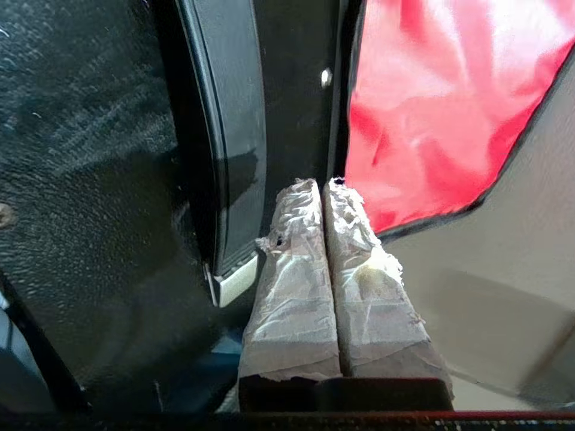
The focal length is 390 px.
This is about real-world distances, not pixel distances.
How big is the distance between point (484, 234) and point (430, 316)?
0.567 ft

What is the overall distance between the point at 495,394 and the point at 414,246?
0.788 ft

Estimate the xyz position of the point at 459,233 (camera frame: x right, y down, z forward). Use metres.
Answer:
(0.192, 0.020, 0.432)

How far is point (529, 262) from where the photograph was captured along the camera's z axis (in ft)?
1.273

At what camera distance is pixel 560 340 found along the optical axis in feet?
1.330

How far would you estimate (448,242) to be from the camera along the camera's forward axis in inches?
17.70

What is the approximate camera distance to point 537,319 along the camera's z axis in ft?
1.361

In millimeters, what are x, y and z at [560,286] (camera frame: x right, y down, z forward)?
(269, 70, 376)

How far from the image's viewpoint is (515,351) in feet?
1.505

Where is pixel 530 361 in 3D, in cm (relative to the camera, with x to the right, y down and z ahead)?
(28.8, 17.3, 45.0)

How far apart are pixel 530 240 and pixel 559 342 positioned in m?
0.127

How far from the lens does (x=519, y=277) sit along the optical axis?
1.327 feet

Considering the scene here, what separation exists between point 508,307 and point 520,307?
0.013 metres

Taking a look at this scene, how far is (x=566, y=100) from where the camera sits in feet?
0.972

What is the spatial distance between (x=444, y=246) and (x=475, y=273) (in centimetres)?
4.6

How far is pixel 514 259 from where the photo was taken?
1.308 ft

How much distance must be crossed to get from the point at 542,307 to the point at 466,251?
0.304ft

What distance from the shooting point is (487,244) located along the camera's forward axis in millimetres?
413
